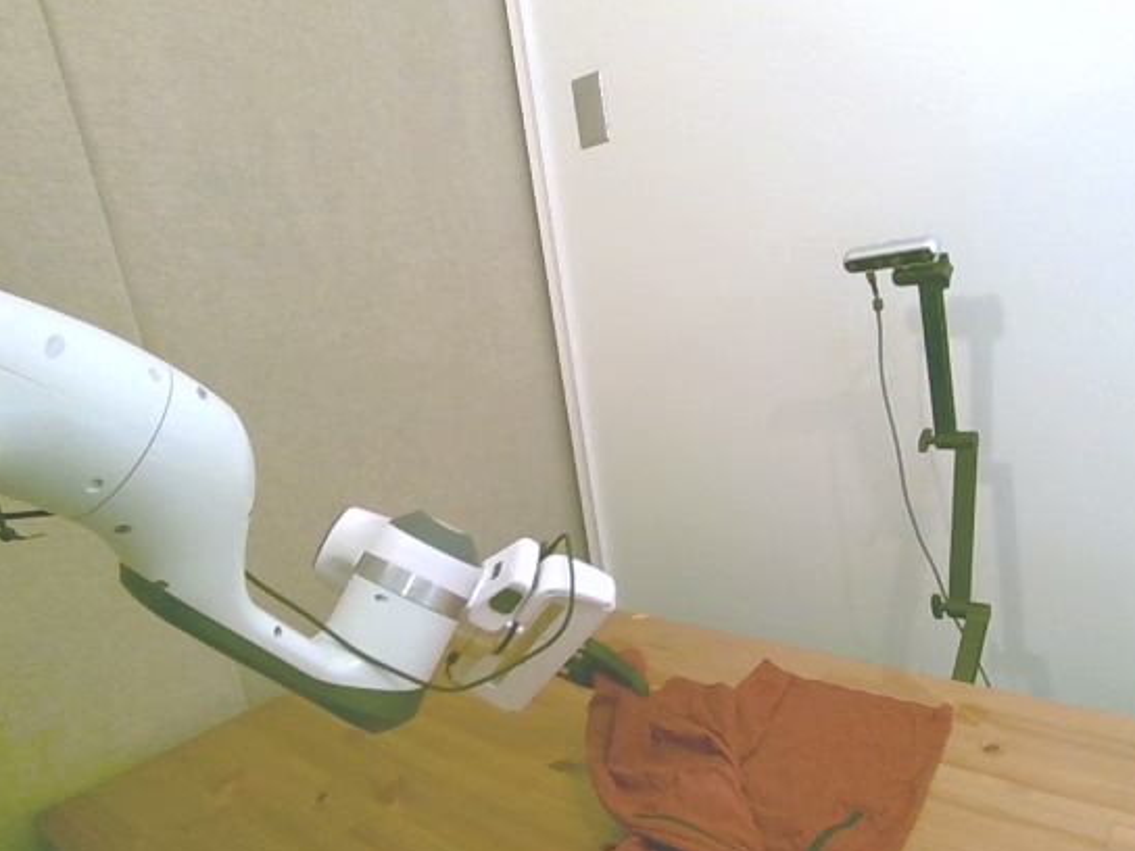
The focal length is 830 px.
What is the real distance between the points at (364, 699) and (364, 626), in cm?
5.5
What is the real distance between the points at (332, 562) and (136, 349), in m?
0.28
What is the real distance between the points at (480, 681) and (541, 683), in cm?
6.1
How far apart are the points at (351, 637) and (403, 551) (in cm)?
7.6
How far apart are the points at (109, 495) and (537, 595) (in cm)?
36.2
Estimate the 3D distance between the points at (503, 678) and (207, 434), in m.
0.42
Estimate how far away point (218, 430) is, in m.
0.50
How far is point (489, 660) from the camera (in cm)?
81.3
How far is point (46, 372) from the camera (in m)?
0.42
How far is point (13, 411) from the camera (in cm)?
41.6
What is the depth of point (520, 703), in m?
0.85
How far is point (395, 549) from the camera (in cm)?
65.0
